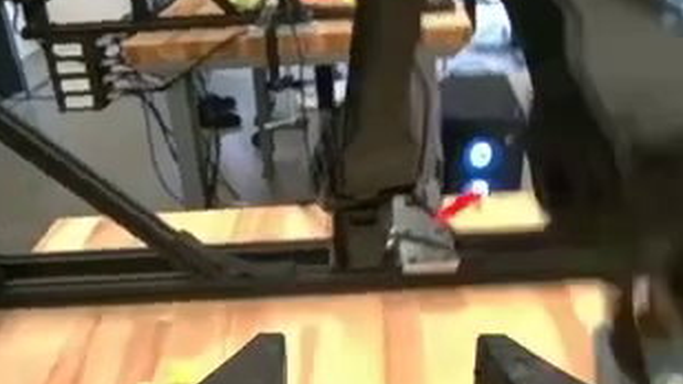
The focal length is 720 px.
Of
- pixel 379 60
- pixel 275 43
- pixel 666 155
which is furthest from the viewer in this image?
pixel 275 43

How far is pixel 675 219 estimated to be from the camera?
0.211 meters

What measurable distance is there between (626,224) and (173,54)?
161.7 cm

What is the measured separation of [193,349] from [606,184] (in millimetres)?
435

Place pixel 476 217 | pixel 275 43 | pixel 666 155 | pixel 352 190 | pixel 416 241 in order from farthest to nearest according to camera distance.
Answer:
pixel 275 43 > pixel 476 217 > pixel 416 241 > pixel 352 190 > pixel 666 155

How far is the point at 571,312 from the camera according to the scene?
0.603 m

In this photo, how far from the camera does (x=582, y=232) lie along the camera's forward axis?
9.64 inches

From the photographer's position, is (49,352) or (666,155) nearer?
(666,155)

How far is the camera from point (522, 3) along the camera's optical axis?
288 millimetres

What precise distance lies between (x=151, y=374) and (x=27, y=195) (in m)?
0.357

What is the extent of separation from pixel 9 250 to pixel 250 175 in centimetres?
165.3

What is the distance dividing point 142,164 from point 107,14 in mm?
428

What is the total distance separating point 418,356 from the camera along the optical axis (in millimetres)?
563

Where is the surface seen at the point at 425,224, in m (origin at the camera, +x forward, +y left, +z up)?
(0.670, -0.078, -0.030)

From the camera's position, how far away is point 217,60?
1.723 metres

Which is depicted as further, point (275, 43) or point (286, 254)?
point (275, 43)

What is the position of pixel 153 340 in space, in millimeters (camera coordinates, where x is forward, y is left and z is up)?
(605, 161, -128)

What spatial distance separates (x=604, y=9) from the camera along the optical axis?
0.269 m

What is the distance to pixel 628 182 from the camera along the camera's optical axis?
0.724 feet

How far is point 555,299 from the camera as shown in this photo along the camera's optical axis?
62.1 centimetres

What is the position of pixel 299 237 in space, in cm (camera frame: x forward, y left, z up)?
(75.1, 4.4, -4.8)

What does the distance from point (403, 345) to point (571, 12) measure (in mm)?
364

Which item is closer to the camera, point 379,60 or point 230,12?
point 379,60
